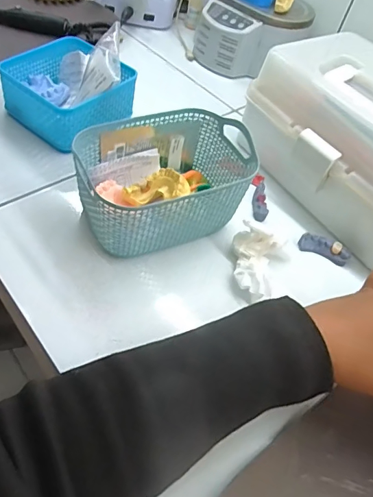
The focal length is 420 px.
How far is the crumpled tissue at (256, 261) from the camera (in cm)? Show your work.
Endpoints: (254, 222), (254, 302)
Real size ≈ 7.8 cm
Size in pixels = 302 - 222 = 80 px
Distance = focal length × real size / size in pixels = 420 × 7.8 / 80 = 41.0 cm
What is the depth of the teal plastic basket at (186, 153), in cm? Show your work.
Endpoints: (80, 200), (257, 155)
Real size ≈ 18.9 cm
Size in pixels = √((257 - 80)² + (200 - 155)²) = 183 px
Distance = focal length × real size / size in pixels = 420 × 18.9 / 183 = 43.4 cm
